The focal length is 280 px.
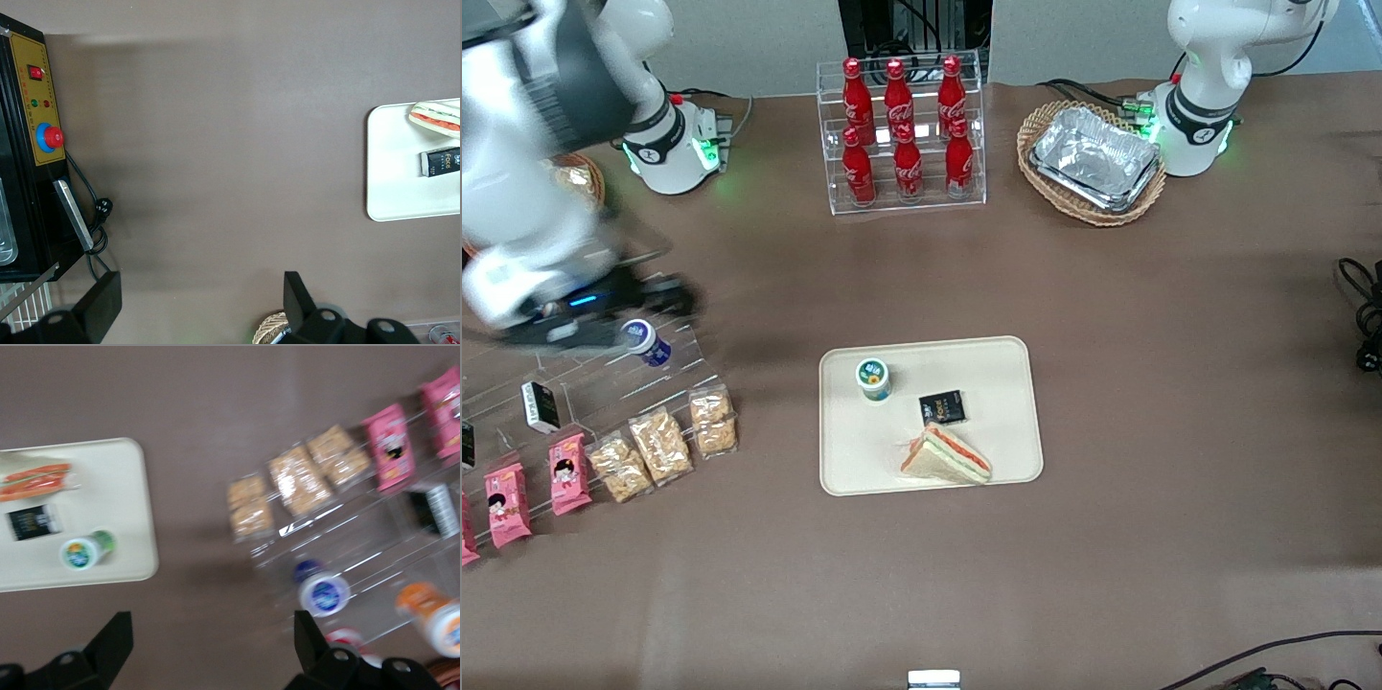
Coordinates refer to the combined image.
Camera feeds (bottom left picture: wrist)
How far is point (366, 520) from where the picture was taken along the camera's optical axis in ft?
1.678

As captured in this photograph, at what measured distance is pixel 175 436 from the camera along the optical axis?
1.633 feet

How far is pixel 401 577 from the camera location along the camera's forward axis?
0.526 m

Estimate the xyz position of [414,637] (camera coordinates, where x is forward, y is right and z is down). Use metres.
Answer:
(0.544, 0.359, 0.237)

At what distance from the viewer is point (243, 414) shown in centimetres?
49.0

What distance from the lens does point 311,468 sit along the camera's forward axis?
46.4 centimetres

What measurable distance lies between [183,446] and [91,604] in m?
0.363

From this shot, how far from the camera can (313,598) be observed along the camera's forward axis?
0.360m

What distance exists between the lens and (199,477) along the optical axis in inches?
19.98

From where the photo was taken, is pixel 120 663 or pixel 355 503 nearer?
pixel 120 663

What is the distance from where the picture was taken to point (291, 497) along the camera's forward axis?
0.471 m

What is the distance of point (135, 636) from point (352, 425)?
580mm

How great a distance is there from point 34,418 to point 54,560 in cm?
26.6

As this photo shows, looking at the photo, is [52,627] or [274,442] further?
[52,627]

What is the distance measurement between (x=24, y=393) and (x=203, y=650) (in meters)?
0.589

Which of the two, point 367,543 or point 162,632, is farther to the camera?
point 162,632

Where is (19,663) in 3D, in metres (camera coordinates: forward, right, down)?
(0.570, -0.443, 0.301)

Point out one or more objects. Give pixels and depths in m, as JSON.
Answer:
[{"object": "orange-lidded canister", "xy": [435, 614], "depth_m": 0.313}, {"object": "tray", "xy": [136, 489], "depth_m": 0.511}]
